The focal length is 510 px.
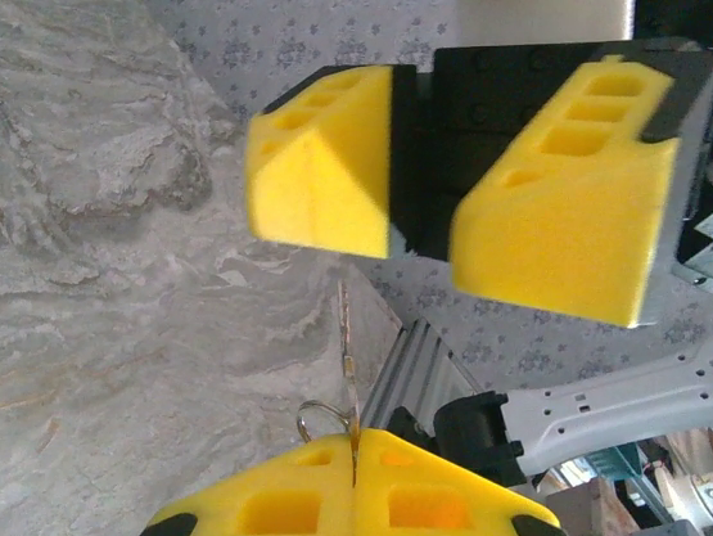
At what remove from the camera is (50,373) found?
32.7 centimetres

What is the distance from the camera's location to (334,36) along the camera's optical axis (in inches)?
26.87

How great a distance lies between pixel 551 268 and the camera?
8.5 centimetres

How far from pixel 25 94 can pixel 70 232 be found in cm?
14.5

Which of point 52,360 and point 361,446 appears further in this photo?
point 52,360

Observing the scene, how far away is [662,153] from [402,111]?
8.5 cm

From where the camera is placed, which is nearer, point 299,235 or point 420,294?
point 299,235

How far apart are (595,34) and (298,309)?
1.517ft

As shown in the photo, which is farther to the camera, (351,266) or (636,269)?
(351,266)

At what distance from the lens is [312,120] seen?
125 millimetres

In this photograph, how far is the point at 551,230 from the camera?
0.082 metres

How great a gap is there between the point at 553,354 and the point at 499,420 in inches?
13.96

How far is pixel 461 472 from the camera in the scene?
0.074 meters

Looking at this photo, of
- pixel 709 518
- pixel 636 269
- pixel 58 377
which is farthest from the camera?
pixel 709 518

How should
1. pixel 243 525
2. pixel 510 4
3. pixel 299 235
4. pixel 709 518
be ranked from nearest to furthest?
pixel 243 525 → pixel 299 235 → pixel 510 4 → pixel 709 518

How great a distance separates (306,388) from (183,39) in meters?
0.561

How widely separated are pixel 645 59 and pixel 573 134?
35mm

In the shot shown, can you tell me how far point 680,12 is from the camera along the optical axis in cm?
17.3

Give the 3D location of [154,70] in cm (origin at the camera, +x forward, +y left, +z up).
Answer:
(60.7, 24.6, 24.1)

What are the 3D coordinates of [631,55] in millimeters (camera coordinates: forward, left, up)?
(114, -61, 47)

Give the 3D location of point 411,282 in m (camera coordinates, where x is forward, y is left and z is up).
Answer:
(0.783, -0.085, -0.022)

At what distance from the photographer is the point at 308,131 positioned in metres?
0.119

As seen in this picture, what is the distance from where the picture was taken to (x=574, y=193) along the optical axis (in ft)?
0.264
